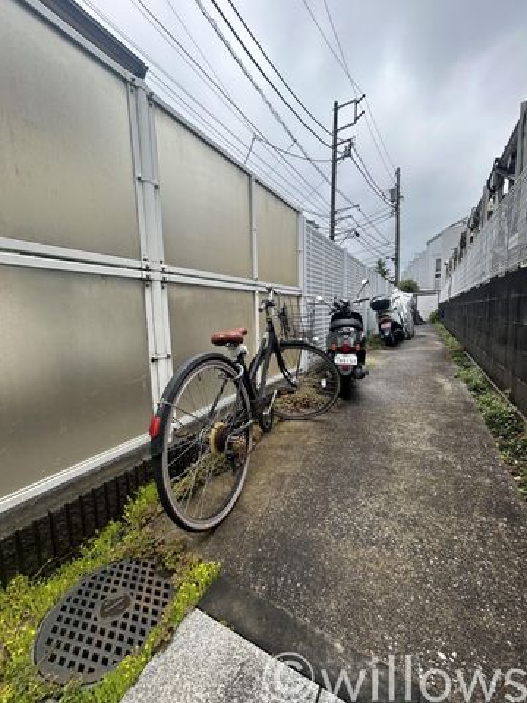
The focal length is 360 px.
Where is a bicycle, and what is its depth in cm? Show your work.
Location: (232, 416)
Edge pixels: (161, 501), (293, 340)
Span in pixels = sqrt((293 - 161)**2 + (501 - 340)**2) = 208 px
True span ~ 101.4 cm
Depth = focal length * true span / span in pixels = 360 * 101.4 / 208 = 175.5 cm
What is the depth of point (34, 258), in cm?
132.8
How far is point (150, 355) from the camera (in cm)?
176.1
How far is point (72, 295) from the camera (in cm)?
144.8
